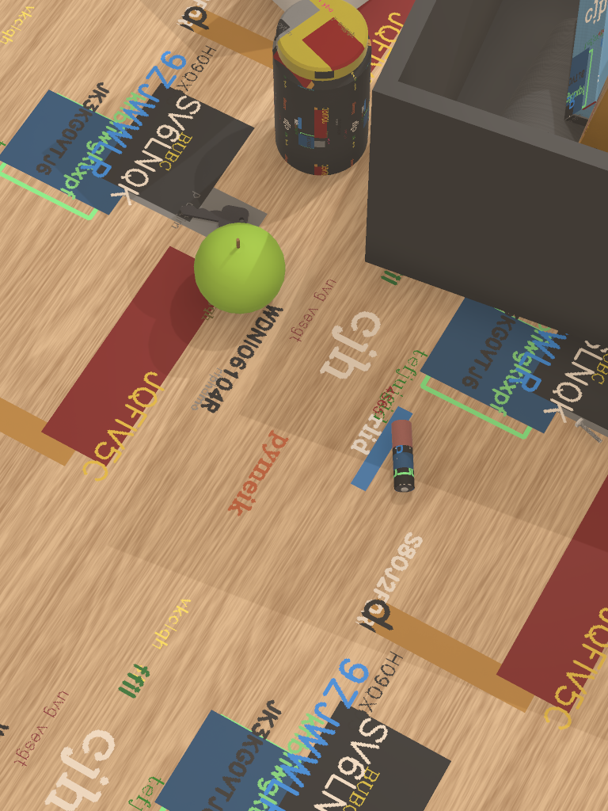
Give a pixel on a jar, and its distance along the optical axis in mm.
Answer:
(321, 85), 1486 mm

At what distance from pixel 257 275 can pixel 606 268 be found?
0.801 feet

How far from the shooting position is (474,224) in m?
1.46

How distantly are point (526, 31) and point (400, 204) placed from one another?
255 mm

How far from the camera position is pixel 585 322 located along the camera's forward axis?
151.0 cm

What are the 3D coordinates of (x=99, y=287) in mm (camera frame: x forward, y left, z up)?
(1553, 150, 87)

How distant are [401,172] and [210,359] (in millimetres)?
204

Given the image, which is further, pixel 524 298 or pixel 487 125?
pixel 524 298

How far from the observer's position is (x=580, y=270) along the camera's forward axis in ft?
4.76

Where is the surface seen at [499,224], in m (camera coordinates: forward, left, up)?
(1.442, -0.133, 0.123)

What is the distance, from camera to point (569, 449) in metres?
1.49

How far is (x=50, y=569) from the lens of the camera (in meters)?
1.46

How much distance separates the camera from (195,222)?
62.07 inches

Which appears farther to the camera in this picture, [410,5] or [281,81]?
[410,5]

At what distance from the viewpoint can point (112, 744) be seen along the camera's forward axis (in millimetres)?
1401

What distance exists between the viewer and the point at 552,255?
1450 mm

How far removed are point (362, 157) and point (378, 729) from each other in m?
0.45

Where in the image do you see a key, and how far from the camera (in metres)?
(218, 216), 1.576 metres
